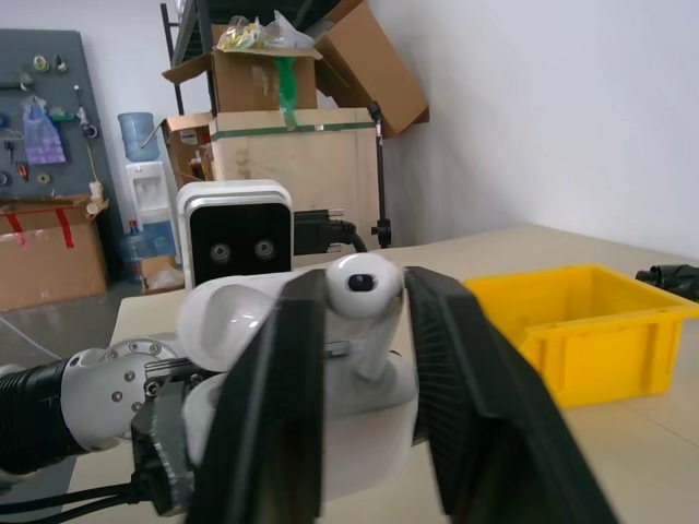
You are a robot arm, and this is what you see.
Along the viewing direction, how far away is the single earbud at column 359, row 286? Answer in cm. Use a full sentence. From the lens, the single earbud at column 359, row 286 is about 9.7 cm away.
Along the viewing direction, how far away is point column 482, row 284? Answer in cm. Use a full sentence. From the lens, point column 482, row 284 is about 42.2 cm away.
Along the viewing direction, how far away is point column 240, row 304? Answer in cm. Use a full sentence. From the lens, point column 240, row 304 is about 12.6 cm away.
Along the viewing direction, how far away is point column 111, row 358? Answer in cm. Use a full sentence. From the lens, point column 111, row 358 is about 22.2 cm away.
Along the viewing direction, how far away is point column 326, row 295? Answer in cm. Use a full sentence. From the lens, point column 326, row 295 is about 9.3 cm away.
Along the viewing direction, how far away is point column 517, row 352? Answer in cm. Use a full sentence. From the lens, point column 517, row 352 is about 6.8 cm away.
Say the depth of point column 341, row 55. Answer in cm. Use a full sentence. The camera is separated from point column 341, row 55 by 92.0 cm.
